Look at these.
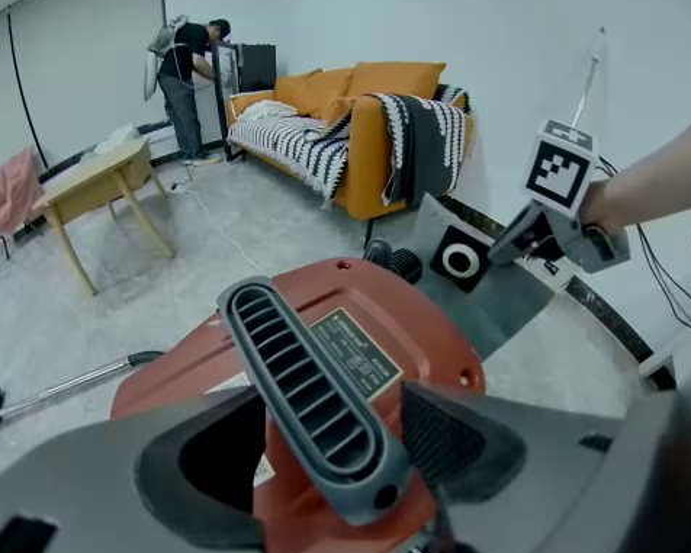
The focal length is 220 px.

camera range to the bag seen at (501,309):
0.318 m.
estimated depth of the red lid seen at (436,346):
0.131 m.
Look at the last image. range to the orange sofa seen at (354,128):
0.572 m.
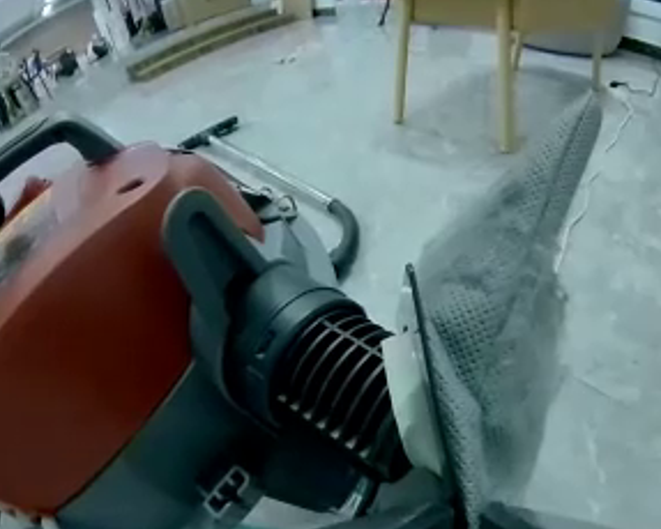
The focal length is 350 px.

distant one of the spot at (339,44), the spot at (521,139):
The spot at (339,44).
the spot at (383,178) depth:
0.942 m.
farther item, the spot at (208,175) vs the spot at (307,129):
The spot at (307,129).
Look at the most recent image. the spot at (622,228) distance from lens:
0.598 m.
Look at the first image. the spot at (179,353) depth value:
0.120 m.
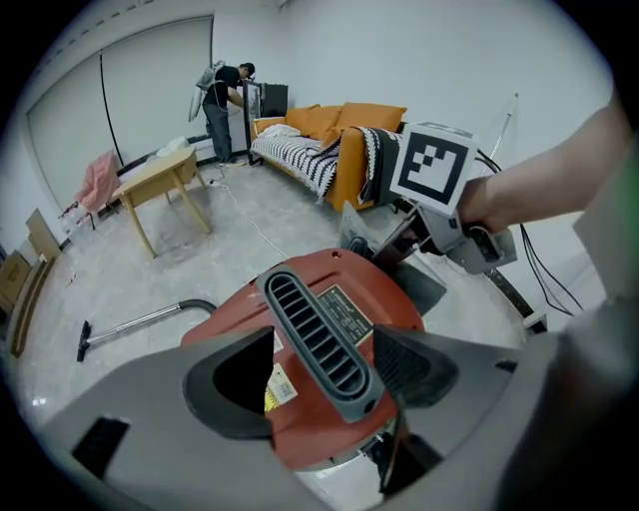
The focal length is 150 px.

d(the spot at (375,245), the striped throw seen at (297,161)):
0.846 m.
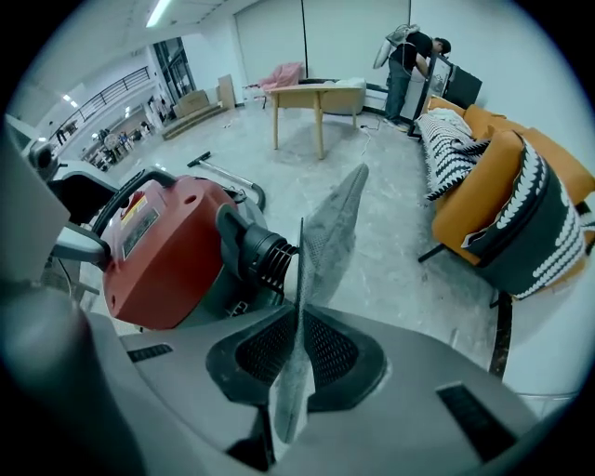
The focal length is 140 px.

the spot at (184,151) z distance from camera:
1.445 m.
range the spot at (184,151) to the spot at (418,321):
2.737 m.
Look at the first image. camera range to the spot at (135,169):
0.577 m.
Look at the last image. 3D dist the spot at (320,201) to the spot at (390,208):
0.371 m.
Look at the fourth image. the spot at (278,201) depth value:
0.712 m.
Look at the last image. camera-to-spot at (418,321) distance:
0.374 m.
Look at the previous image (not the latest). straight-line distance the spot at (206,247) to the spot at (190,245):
0.136 m.
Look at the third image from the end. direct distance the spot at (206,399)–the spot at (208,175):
0.104 m.
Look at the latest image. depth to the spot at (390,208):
0.641 m.
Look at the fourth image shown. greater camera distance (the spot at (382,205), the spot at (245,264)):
The spot at (382,205).
